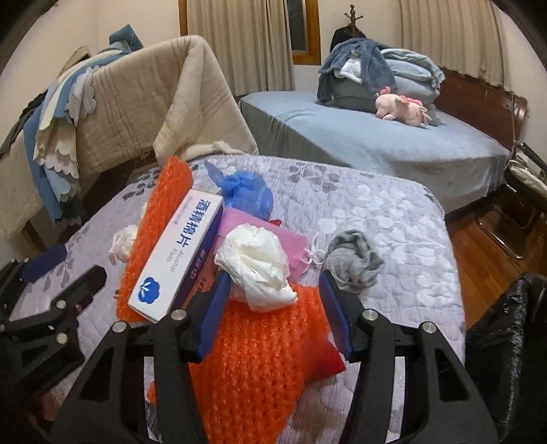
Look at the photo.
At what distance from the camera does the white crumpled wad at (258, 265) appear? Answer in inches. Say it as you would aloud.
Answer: Five inches
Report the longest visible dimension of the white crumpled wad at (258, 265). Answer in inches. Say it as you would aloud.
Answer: Two inches
